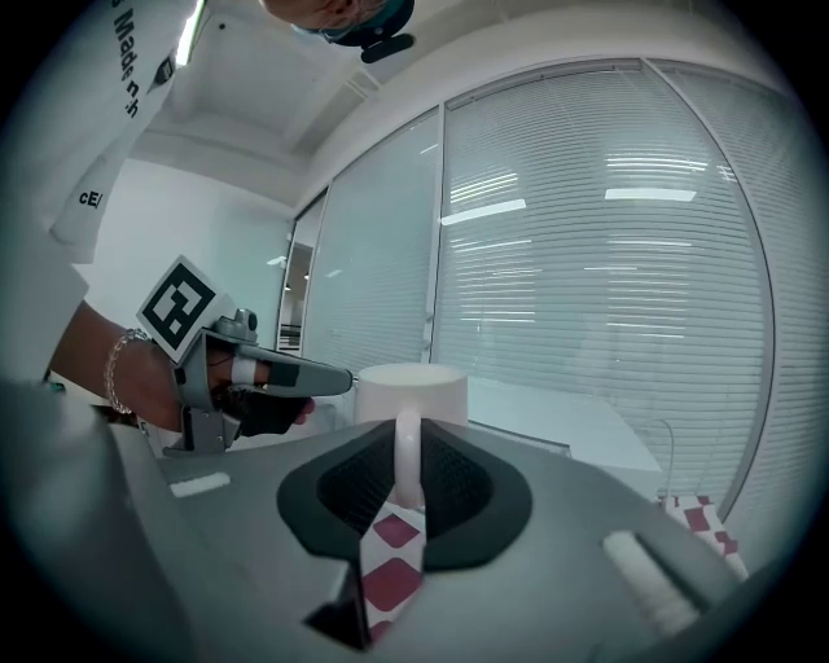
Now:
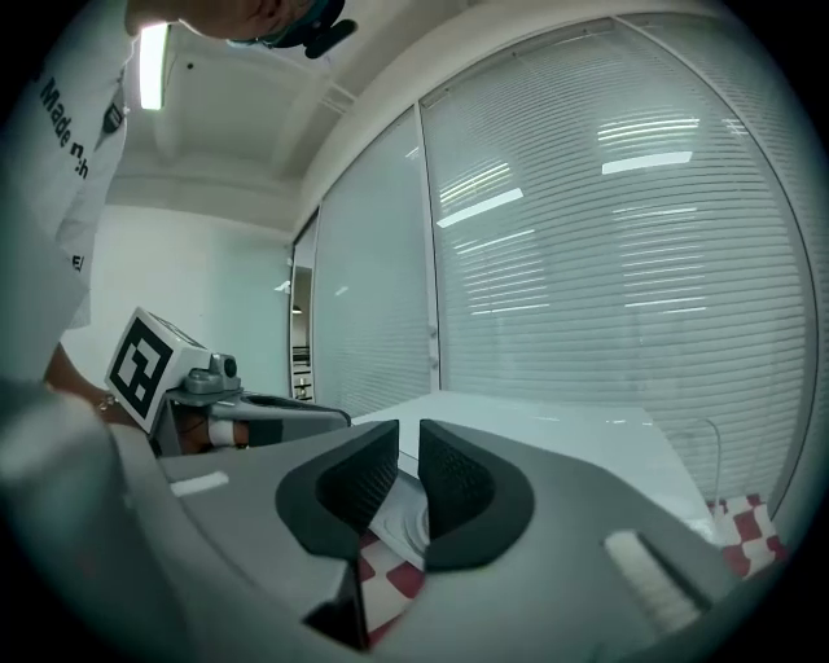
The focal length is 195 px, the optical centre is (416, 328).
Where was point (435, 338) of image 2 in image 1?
[430, 323]
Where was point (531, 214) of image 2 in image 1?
[531, 226]
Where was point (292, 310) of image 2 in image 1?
[284, 286]
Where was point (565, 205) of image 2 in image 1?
[561, 221]
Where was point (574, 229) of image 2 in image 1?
[565, 244]
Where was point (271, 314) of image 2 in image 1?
[265, 286]
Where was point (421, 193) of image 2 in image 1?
[433, 190]
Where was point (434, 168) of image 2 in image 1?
[449, 167]
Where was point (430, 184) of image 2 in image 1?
[443, 181]
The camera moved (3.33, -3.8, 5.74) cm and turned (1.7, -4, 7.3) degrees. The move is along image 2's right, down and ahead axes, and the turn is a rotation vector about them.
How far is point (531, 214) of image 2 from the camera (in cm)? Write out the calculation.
Same point in image 1: (531, 226)
Lens distortion: too large to triangulate
Estimated depth ≈ 44.4 cm
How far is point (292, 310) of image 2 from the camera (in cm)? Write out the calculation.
Same point in image 1: (284, 286)
Lens distortion: too large to triangulate
Estimated depth ≈ 229.9 cm
